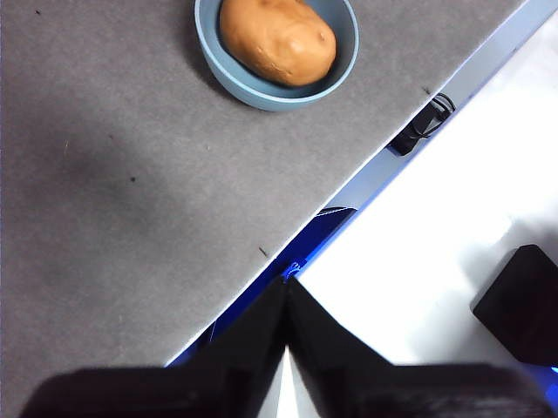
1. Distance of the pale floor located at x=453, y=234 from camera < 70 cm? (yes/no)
Yes
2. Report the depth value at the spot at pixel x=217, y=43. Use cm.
Measured from the camera, the spot at pixel x=217, y=43 is 31.6 cm away.
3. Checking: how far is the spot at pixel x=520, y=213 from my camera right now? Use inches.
The spot at pixel x=520, y=213 sits 14.6 in from the camera.
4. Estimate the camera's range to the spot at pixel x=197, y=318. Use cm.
The spot at pixel x=197, y=318 lies at roughly 28.0 cm from the camera.
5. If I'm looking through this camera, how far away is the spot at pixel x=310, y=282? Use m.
Looking through the camera, the spot at pixel x=310, y=282 is about 0.307 m away.
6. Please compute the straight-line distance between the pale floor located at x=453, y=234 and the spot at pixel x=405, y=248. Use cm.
The real-world distance between the pale floor located at x=453, y=234 and the spot at pixel x=405, y=248 is approximately 4.9 cm.
